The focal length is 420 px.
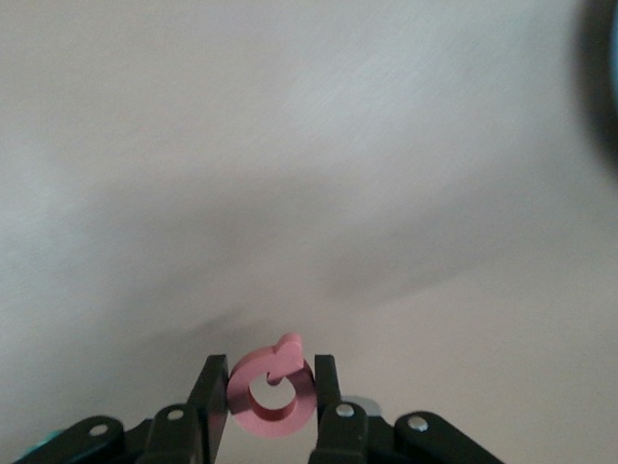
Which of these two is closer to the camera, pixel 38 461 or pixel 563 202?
pixel 38 461

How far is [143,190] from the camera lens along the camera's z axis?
0.735 ft

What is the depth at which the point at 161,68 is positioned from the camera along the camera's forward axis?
214mm

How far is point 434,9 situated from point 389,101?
0.05 metres

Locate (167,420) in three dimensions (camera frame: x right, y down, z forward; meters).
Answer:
(-0.039, 0.051, 0.113)

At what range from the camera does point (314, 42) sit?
8.55 inches

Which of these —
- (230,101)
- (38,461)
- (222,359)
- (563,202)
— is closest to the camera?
(38,461)

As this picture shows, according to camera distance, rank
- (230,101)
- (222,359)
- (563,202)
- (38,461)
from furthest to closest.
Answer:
(563,202), (230,101), (222,359), (38,461)

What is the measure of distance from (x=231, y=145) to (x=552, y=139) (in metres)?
0.18

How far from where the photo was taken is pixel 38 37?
8.17 inches

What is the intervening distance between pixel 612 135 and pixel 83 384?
33.4cm

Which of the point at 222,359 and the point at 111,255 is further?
the point at 111,255

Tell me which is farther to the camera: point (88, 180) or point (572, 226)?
point (572, 226)

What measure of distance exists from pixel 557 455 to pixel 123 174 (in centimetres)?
31.5

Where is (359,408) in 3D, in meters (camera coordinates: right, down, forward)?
(0.014, 0.050, 0.119)

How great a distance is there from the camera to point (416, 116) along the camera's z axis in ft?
0.75

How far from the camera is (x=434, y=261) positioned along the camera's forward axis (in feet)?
0.79

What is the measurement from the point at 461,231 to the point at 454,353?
0.243 feet

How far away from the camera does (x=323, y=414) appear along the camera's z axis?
0.12 m

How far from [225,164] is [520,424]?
0.787 feet

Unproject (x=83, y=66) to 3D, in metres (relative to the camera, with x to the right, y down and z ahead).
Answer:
(-0.118, -0.086, 0.211)

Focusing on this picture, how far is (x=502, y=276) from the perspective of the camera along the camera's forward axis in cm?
24.6

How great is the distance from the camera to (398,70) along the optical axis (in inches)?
8.76
